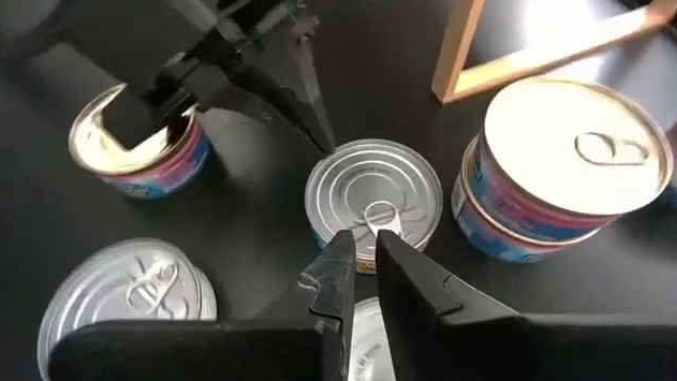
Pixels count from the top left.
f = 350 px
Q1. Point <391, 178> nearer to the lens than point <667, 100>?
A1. Yes

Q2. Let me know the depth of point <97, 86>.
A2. 34 cm

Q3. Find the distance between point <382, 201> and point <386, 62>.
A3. 17 cm

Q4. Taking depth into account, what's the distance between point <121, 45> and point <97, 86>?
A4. 27 cm

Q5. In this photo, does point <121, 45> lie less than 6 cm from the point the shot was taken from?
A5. No

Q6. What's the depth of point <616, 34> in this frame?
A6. 33 cm

